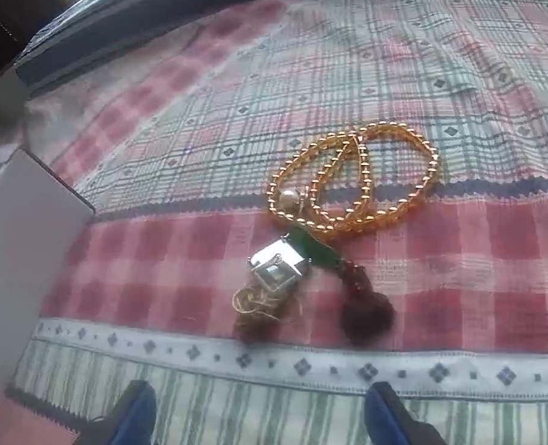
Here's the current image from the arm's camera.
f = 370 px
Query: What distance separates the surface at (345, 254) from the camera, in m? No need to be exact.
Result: It's roughly 0.20 meters from the lens.
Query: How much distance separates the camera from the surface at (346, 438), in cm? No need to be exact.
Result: Around 14 centimeters.
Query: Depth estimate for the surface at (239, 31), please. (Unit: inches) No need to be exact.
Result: Estimated at 16 inches.
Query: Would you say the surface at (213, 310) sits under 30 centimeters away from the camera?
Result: Yes.
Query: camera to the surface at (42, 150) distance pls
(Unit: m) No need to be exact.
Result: Close to 0.47 meters.
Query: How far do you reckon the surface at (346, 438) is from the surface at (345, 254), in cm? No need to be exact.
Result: It's about 10 centimeters.
